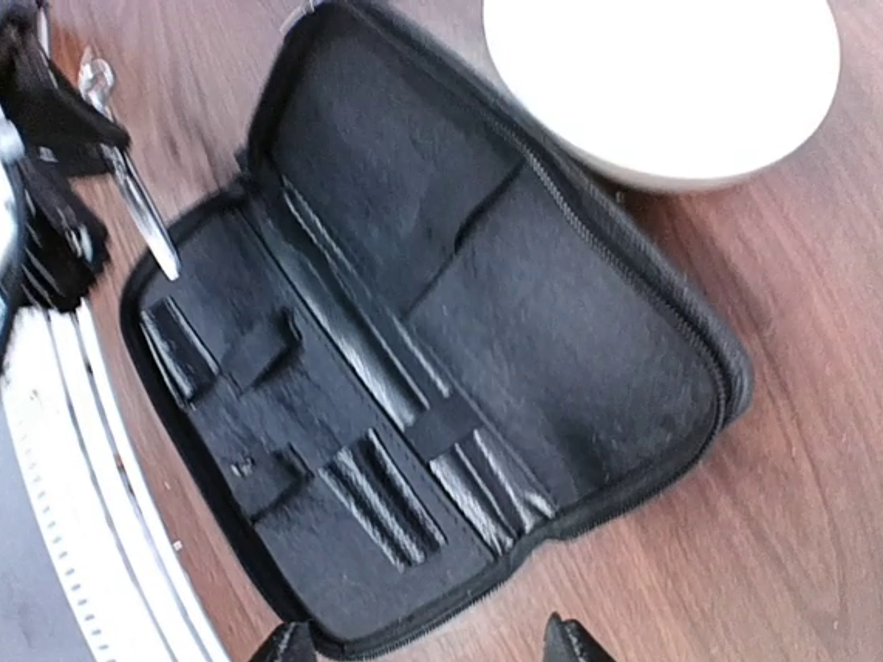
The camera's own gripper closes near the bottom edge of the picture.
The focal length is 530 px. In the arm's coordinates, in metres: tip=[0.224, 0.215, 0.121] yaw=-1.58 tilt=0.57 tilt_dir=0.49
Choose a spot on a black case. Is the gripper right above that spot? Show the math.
Black case: at (419, 359)
Going straight down, the gripper lands at: (507, 529)
Gap right in the image ≈ -0.032 m
Gap up in the image ≈ 0.067 m
Image right, in the arm's axes = (cos(yaw), sin(yaw)) = (cos(-1.58), sin(-1.58)) = (-0.009, -1.000)
Image up, in the arm's axes = (-sin(yaw), cos(yaw)) = (1.000, -0.009)
Move = gap right × image right + gap up × image up = -0.032 × (-0.009, -1.000) + 0.067 × (1.000, -0.009) = (0.067, 0.031) m
Goal = tip + move = (0.224, 0.215) + (0.067, 0.031) = (0.291, 0.246) m
Distance to move = √(0.067² + 0.031²) = 0.074 m
Lined up (within 0.02 m)? 0.074 ≥ 0.02, so no
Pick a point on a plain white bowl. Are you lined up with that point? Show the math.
Plain white bowl: at (670, 93)
Going straight down, the gripper lands at: (507, 529)
Gap right in the image ≈ 0.063 m
Gap up in the image ≈ 0.135 m
Image right, in the arm's axes = (cos(yaw), sin(yaw)) = (cos(-1.58), sin(-1.58)) = (-0.009, -1.000)
Image up, in the arm's axes = (-sin(yaw), cos(yaw)) = (1.000, -0.009)
Move = gap right × image right + gap up × image up = 0.063 × (-0.009, -1.000) + 0.135 × (1.000, -0.009) = (0.134, -0.064) m
Goal = tip + move = (0.224, 0.215) + (0.134, -0.064) = (0.358, 0.151) m
Distance to move = √(0.134² + (-0.064)²) = 0.148 m
Lined up (within 0.02 m)? 0.148 ≥ 0.02, so no
